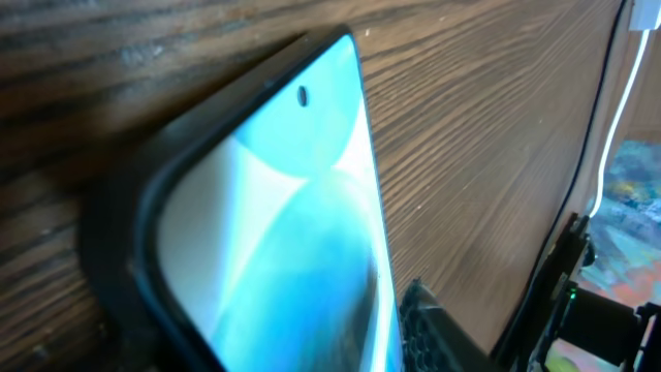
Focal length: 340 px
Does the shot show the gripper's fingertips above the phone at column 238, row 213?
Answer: No
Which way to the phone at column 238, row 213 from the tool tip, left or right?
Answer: Left
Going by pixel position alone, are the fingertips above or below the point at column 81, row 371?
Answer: Above
